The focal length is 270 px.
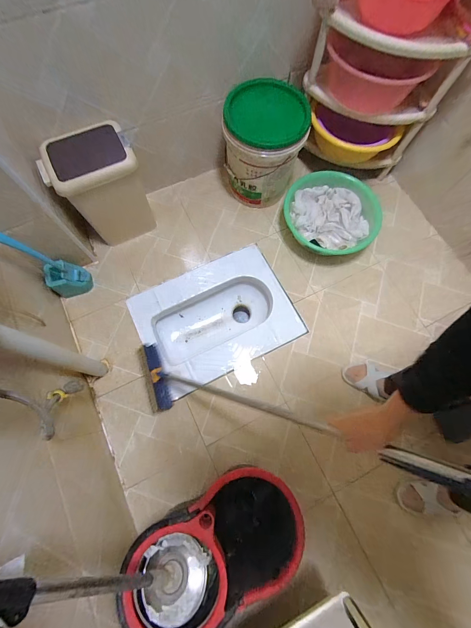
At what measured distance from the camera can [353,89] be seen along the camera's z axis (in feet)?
2.895

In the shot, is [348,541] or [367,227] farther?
[367,227]

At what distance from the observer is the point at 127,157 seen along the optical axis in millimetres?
801

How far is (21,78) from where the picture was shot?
67.3cm

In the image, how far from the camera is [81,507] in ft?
2.132

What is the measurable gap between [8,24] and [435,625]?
1.817m

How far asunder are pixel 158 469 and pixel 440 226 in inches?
54.41

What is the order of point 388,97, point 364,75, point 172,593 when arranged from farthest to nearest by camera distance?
point 388,97
point 364,75
point 172,593

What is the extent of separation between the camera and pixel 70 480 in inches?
25.97

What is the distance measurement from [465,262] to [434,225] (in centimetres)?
19.1

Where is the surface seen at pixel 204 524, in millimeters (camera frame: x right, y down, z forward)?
(-74, 494, 640)

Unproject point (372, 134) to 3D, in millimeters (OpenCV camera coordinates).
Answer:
(489, -639, 970)

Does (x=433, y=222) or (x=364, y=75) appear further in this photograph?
(x=433, y=222)

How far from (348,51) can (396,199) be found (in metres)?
0.565

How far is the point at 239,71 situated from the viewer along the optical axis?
36.45 inches

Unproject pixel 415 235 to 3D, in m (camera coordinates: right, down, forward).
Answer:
(0.730, -0.318, 1.109)

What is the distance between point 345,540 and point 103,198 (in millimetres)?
1287

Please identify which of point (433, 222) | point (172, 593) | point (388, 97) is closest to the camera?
point (172, 593)

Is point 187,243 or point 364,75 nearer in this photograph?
point 364,75

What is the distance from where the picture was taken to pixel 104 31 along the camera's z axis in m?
0.652

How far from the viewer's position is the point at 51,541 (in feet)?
1.664

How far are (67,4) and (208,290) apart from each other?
2.582ft

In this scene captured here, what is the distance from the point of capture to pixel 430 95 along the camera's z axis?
874mm
